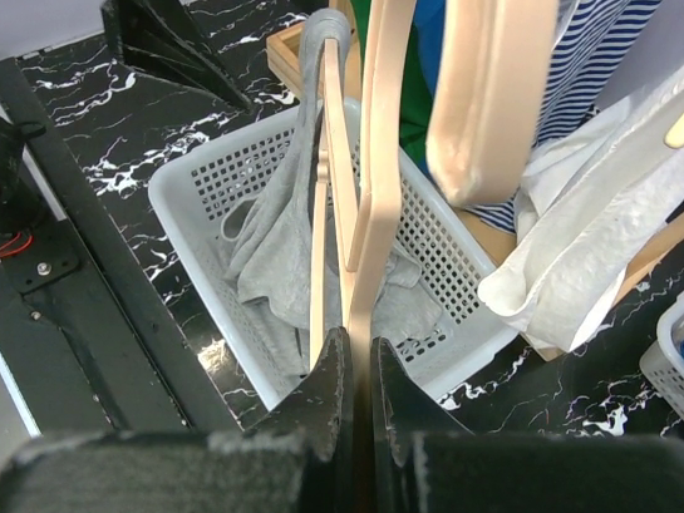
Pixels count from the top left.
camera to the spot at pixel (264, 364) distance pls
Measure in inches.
Around 18.4 inches
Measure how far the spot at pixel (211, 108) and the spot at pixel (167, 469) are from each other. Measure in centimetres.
Around 72.2 centimetres
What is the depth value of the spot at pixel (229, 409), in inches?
Around 20.6 inches
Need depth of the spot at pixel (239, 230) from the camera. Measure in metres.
Around 0.575 metres
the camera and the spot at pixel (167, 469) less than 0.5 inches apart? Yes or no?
No
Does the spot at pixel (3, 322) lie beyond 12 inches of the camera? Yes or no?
Yes
